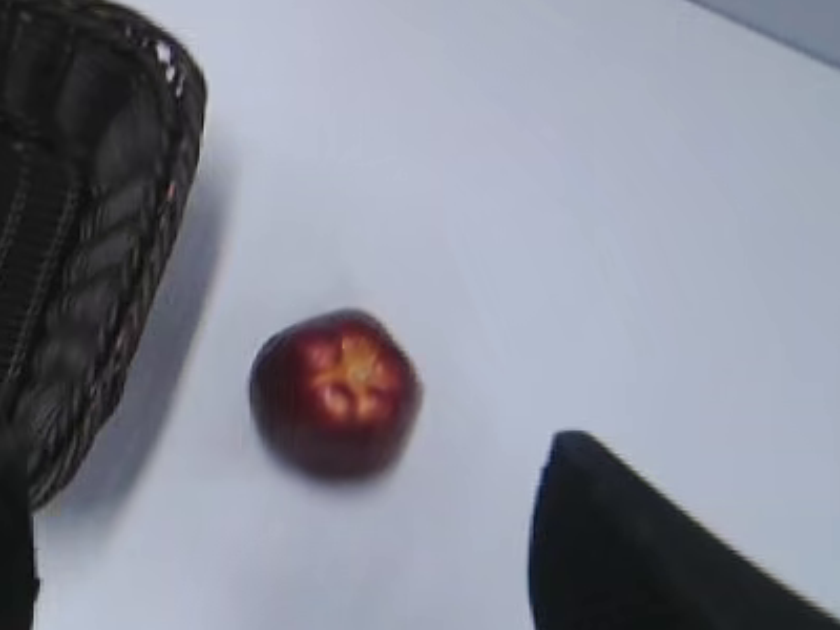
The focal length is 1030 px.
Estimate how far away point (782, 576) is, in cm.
41.9
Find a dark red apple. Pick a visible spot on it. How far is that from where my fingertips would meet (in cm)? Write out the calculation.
Where the fingertips would meet: pixel (290, 526), depth: about 12.1 cm
Dark red apple: pixel (334, 391), depth: about 37.7 cm
Ahead = object depth - fingertip depth = 37.7 - 12.1 = 25.6 cm
Right of the fingertips: about 1.4 cm
Down from the fingertips: about 0.4 cm
Straight-line distance = sqrt(ahead^2 + right^2 + down^2) = sqrt(25.6^2 + 1.4^2 + 0.4^2) = 25.6 cm
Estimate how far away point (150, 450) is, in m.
0.396
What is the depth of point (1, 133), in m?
0.420
